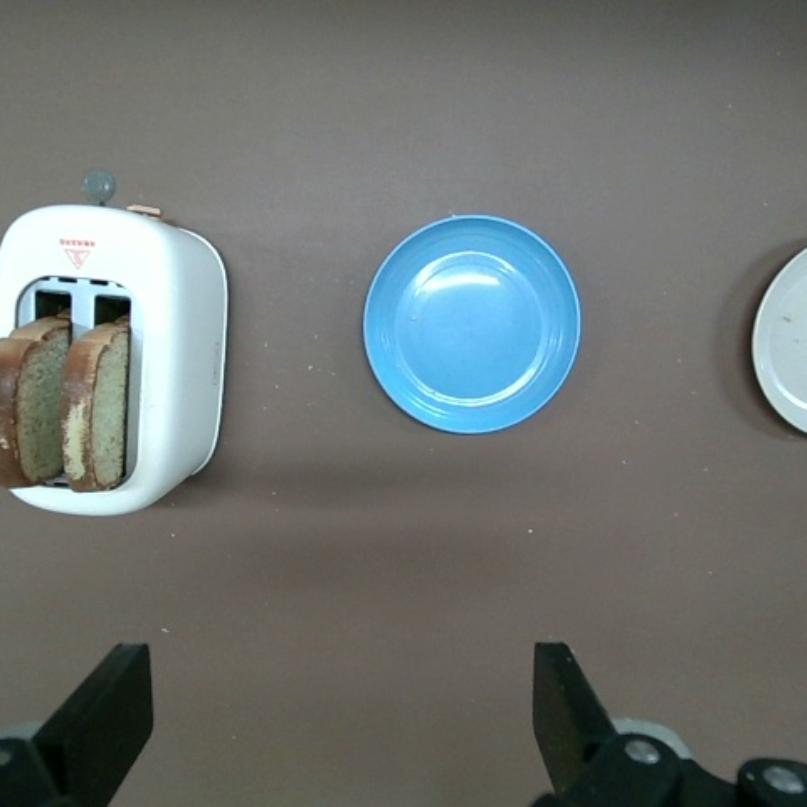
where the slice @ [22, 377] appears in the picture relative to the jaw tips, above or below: above
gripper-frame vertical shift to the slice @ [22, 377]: up: 0.062 m
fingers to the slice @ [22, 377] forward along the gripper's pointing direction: 0.237 m
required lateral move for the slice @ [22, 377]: left
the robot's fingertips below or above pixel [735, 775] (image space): above
